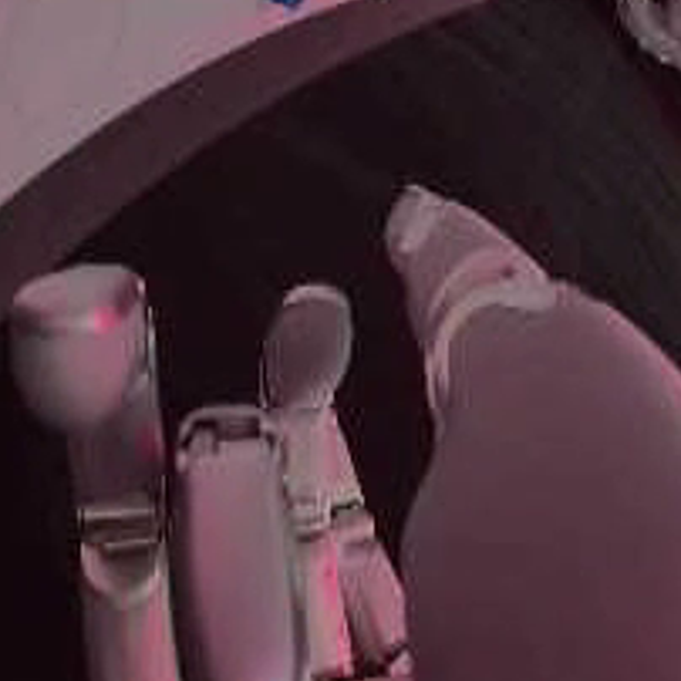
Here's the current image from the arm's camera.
<question>The spot at (55,133) vs the spot at (217,72): is the first one nearer the camera? Write 1 for yes and 0 for no.</question>
<answer>1</answer>
<question>is the spot at (665,200) more distant from the lens than the spot at (116,99)
Write 1 for yes and 0 for no.</question>
<answer>1</answer>
<question>How far is the spot at (348,28) from me, looking through this camera?</question>
<answer>42.1 centimeters</answer>
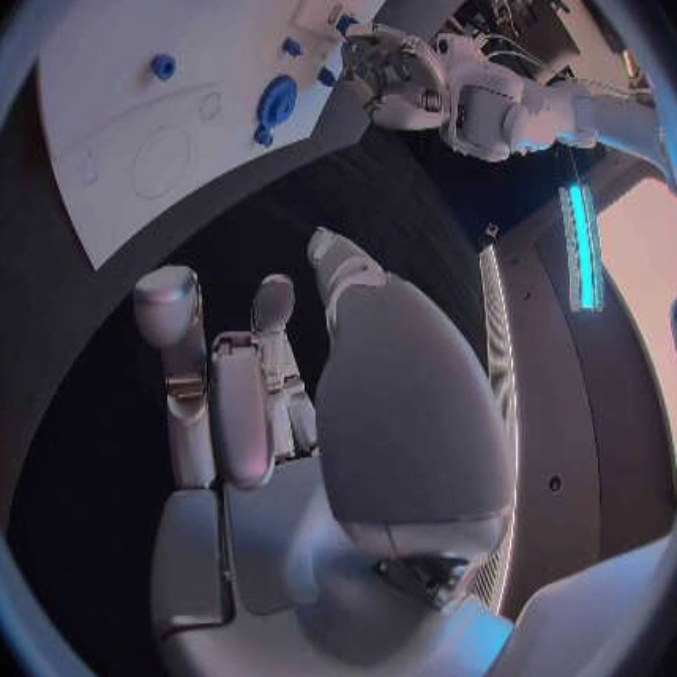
<question>The spot at (232,108) vs the spot at (213,168): is the first one nearer the camera? Write 1 for yes and 0 for no.</question>
<answer>1</answer>
<question>is the spot at (223,142) more distant from the lens than the spot at (482,210)
Write 1 for yes and 0 for no.</question>
<answer>0</answer>
<question>How far is the spot at (448,198) from me, looking through this camera?</question>
<answer>222.4 centimeters</answer>
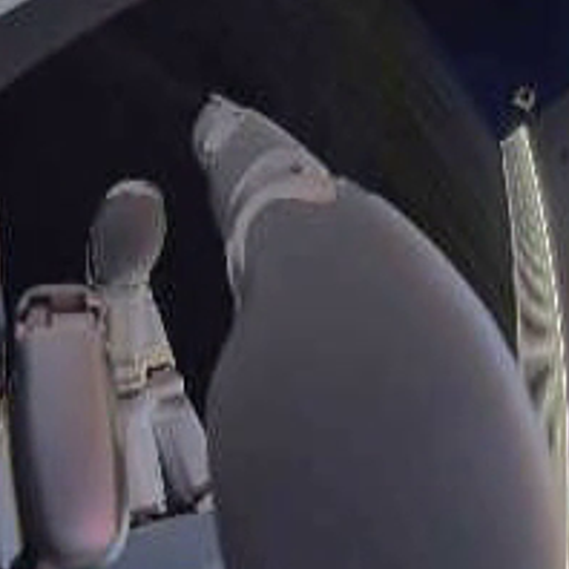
<question>is the spot at (547,30) more distant from the lens than the spot at (501,156)
Write 1 for yes and 0 for no.</question>
<answer>0</answer>
<question>How far is the spot at (550,168) from me, looking through this camera?</question>
<answer>209.0 centimeters</answer>
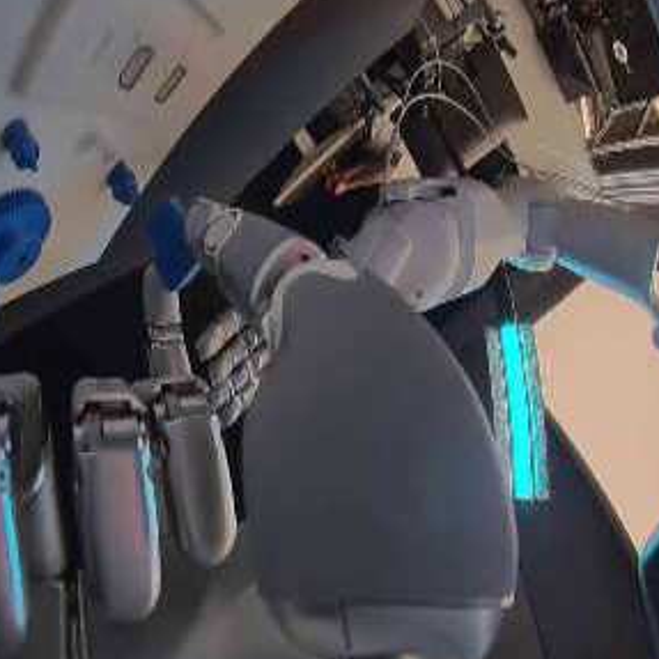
<question>is the spot at (370,132) more distant from the lens than the spot at (63,260)
Write 1 for yes and 0 for no.</question>
<answer>1</answer>
<question>How far is the spot at (51,267) from me, looking through this camera?</question>
<answer>19.3 centimeters</answer>
